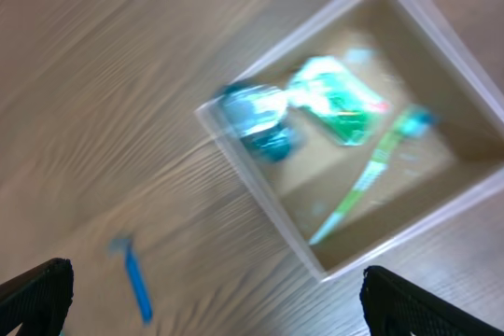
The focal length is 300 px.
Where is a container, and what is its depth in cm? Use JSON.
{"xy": [392, 38], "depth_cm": 29.0}
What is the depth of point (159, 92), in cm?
38.5
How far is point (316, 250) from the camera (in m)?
0.34
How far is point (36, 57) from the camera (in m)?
0.42
